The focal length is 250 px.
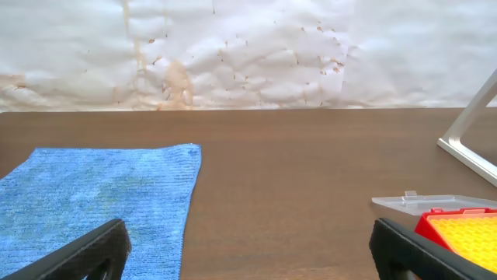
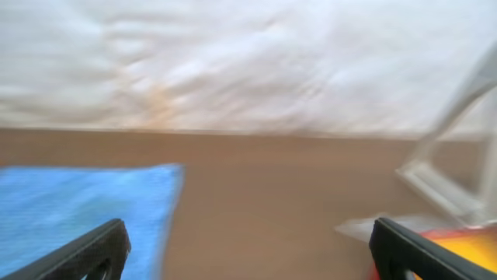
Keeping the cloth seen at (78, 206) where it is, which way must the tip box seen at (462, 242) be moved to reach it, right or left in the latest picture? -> left
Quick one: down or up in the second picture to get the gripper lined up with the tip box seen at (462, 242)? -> down
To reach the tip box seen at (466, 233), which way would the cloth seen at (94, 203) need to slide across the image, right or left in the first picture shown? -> right
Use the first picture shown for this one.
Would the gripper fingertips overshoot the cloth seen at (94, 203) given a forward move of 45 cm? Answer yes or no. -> yes
